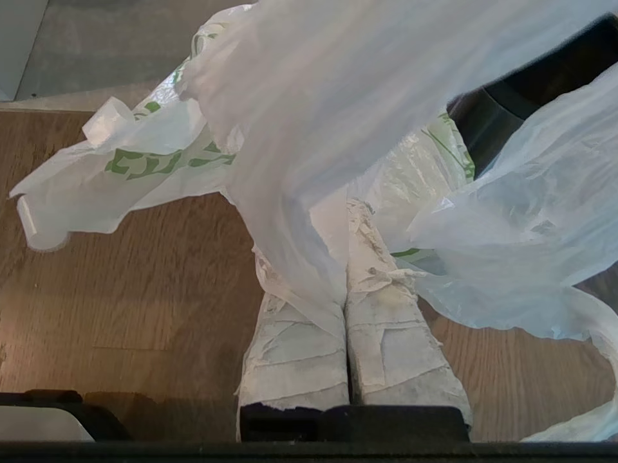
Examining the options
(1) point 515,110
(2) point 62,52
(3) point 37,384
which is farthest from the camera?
(2) point 62,52

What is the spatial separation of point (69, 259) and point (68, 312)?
0.09 m

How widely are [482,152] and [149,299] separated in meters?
0.55

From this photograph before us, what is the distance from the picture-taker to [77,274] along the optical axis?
0.68m

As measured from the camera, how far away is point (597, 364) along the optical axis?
718 mm

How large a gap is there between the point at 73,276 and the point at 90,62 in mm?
456

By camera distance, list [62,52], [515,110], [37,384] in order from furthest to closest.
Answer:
[62,52] → [37,384] → [515,110]

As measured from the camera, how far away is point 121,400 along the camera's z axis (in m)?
0.62

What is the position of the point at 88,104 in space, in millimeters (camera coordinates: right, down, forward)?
(-435, -250, 803)

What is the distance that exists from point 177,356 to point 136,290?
0.429ft

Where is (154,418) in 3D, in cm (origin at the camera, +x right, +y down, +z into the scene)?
(-23.3, 28.2, 61.4)

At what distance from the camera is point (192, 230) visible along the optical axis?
72.0 cm

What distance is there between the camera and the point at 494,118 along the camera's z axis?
49.0 cm

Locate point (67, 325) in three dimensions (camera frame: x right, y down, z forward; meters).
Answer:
(-0.390, 0.152, 0.653)

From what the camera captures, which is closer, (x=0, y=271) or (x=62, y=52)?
(x=0, y=271)

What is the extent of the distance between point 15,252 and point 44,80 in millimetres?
368

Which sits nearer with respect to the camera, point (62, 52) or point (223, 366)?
point (223, 366)

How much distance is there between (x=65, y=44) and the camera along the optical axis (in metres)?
0.86

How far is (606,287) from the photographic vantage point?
745 mm

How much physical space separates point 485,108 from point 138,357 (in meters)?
0.60

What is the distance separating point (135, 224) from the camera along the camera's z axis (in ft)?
2.36

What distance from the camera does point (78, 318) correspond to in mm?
658

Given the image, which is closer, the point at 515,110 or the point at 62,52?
the point at 515,110
